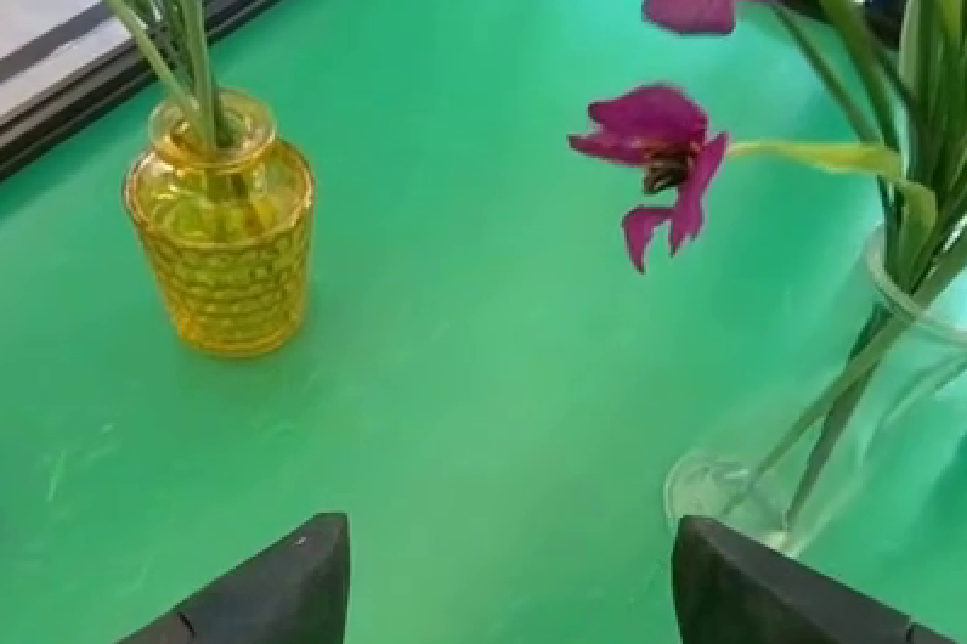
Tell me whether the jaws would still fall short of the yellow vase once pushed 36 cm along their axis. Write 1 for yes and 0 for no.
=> 0
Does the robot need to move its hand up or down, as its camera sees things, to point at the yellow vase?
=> up
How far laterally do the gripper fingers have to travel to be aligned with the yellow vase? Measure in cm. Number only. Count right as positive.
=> -8.3
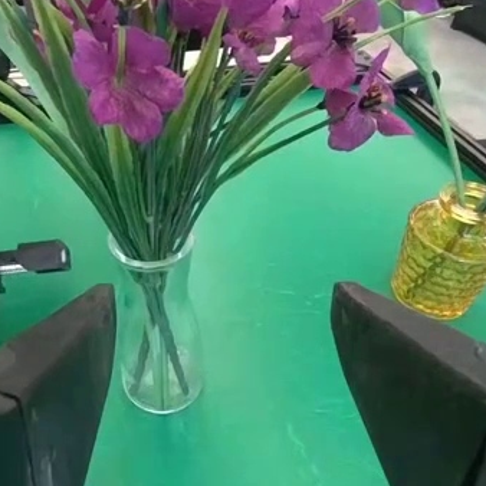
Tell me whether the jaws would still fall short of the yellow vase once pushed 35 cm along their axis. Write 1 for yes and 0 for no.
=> 0
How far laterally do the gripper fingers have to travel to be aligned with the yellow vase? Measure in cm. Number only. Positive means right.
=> 18.8
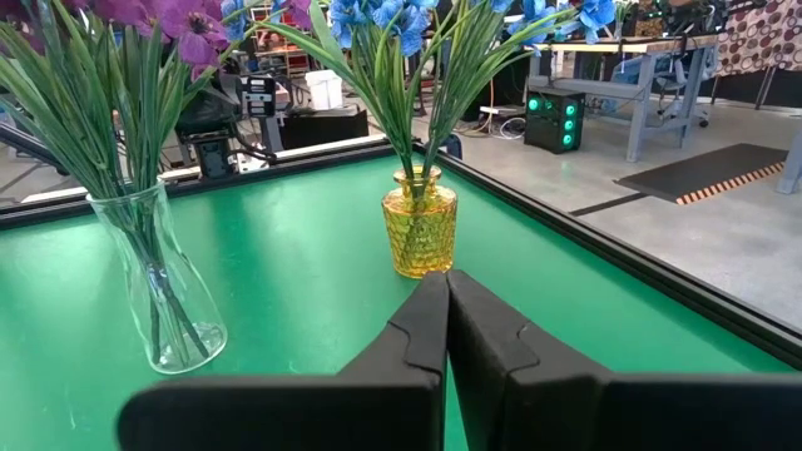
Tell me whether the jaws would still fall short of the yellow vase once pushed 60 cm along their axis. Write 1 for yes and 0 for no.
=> 0
